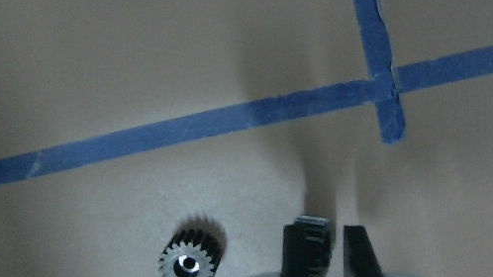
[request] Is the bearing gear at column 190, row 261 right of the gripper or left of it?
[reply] Left, no doubt.
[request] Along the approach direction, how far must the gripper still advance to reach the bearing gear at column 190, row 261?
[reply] About 1.5 cm, forward only.
